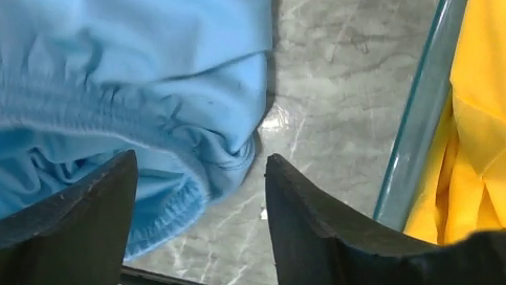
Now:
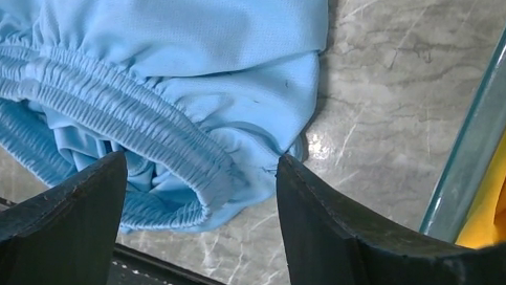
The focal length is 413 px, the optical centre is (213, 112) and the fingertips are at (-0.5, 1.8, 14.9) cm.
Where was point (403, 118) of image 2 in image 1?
[348, 109]
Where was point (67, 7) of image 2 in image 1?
[4, 25]
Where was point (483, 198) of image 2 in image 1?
[426, 180]
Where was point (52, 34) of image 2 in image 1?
out of view
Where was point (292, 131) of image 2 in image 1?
[246, 129]
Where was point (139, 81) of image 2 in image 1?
[98, 91]
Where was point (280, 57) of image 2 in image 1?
[232, 58]
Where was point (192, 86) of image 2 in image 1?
[150, 91]
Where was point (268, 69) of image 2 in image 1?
[221, 71]
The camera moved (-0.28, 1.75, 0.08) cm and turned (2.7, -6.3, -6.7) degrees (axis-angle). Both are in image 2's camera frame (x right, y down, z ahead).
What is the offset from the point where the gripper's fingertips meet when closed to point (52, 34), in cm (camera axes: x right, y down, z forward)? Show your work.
In image 1: out of view, so can't triangulate
Depth by eye ≈ 28.1 cm
Right of the camera = (x - centre x) × depth / focal length = (52 - 213) × 28.1 / 413 = -11.0 cm
Down from the camera = (y - centre y) × depth / focal length = (34 - 112) × 28.1 / 413 = -5.3 cm
Offset = (right, down, depth) - fingertips = (-11.0, -5.3, 28.1) - (-0.5, 1.8, 14.9) = (-10.5, -7.1, 13.2) cm
Would closing now pinch that exact spot? no
